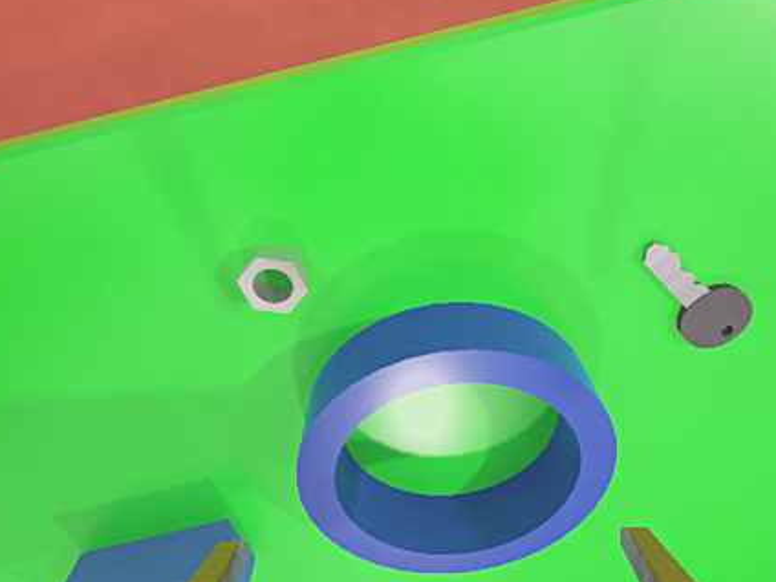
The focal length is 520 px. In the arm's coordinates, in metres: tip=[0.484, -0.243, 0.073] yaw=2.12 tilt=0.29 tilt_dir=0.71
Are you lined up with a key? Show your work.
Key: pixel (700, 301)
Going straight down, the gripper lands at: (424, 409)
Offset right in the image ≈ 0.086 m
Offset up in the image ≈ 0.040 m
Image right, in the arm's axes = (cos(yaw), sin(yaw)) = (cos(2.12), sin(2.12)) = (-0.522, 0.853)
Image up, in the arm's axes = (-sin(yaw), cos(yaw)) = (-0.853, -0.522)
Move = offset right × image right + offset up × image up = 0.086 × (-0.522, 0.853) + 0.040 × (-0.853, -0.522) = (-0.079, 0.052) m
Target = tip + move = (0.484, -0.243) + (-0.079, 0.052) = (0.405, -0.191) m
Distance to move = √((-0.079)² + 0.052²) = 0.095 m
Lined up (within 0.02 m)? 0.095 ≥ 0.02, so no
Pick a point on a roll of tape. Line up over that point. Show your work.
Roll of tape: pixel (467, 517)
Going straight down, the gripper lands at: (424, 409)
Offset right in the image ≈ 0.014 m
Offset up in the image ≈ -0.044 m
Image right, in the arm's axes = (cos(yaw), sin(yaw)) = (cos(2.12), sin(2.12)) = (-0.522, 0.853)
Image up, in the arm's axes = (-sin(yaw), cos(yaw)) = (-0.853, -0.522)
Move = offset right × image right + offset up × image up = 0.014 × (-0.522, 0.853) + (-0.044) × (-0.853, -0.522) = (0.030, 0.035) m
Target = tip + move = (0.484, -0.243) + (0.030, 0.035) = (0.514, -0.208) m
Distance to move = √(0.030² + 0.035²) = 0.046 m
Lined up before moving (within 0.02 m)? 0.046 ≥ 0.02, so no
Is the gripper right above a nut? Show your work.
Nut: pixel (268, 291)
Going straight down, the gripper lands at: (424, 409)
Offset right in the image ≈ -0.043 m
Offset up in the image ≈ 0.051 m
Image right, in the arm's axes = (cos(yaw), sin(yaw)) = (cos(2.12), sin(2.12)) = (-0.522, 0.853)
Image up, in the arm's axes = (-sin(yaw), cos(yaw)) = (-0.853, -0.522)
Move = offset right × image right + offset up × image up = -0.043 × (-0.522, 0.853) + 0.051 × (-0.853, -0.522) = (-0.021, -0.063) m
Target = tip + move = (0.484, -0.243) + (-0.021, -0.063) = (0.463, -0.306) m
Distance to move = √((-0.021)² + (-0.063)²) = 0.066 m
Lined up (within 0.02 m)? 0.066 ≥ 0.02, so no
